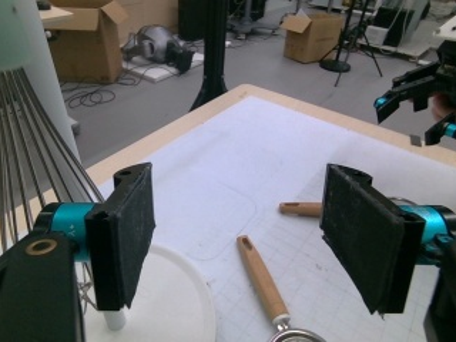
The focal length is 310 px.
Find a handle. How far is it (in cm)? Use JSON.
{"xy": [264, 282], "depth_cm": 35.6}
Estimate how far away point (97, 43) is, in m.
2.178
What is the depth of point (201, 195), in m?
0.495
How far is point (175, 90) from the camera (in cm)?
232.5
